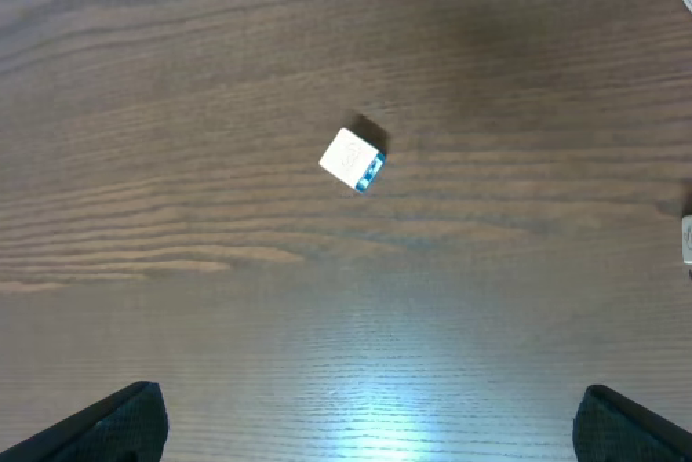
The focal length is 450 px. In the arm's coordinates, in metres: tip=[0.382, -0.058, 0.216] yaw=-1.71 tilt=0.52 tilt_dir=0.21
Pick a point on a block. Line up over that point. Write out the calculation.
Block: pixel (352, 159)
Going straight down, the gripper lands at: (425, 307)
Gap right in the image ~ -0.047 m
Gap up in the image ~ 0.099 m
Image right, in the arm's axes = (cos(yaw), sin(yaw)) = (cos(-1.71), sin(-1.71)) = (-0.139, -0.990)
Image up, in the arm's axes = (-sin(yaw), cos(yaw)) = (0.990, -0.139)
Move = gap right * image right + gap up * image up = -0.047 * (-0.139, -0.990) + 0.099 * (0.990, -0.139) = (0.105, 0.033) m
Goal = tip + move = (0.382, -0.058) + (0.105, 0.033) = (0.487, -0.025) m
Length of the move = sqrt(0.105**2 + 0.033**2) = 0.110 m
Lined up before the move (within 0.02 m)? 0.110 >= 0.02, so no
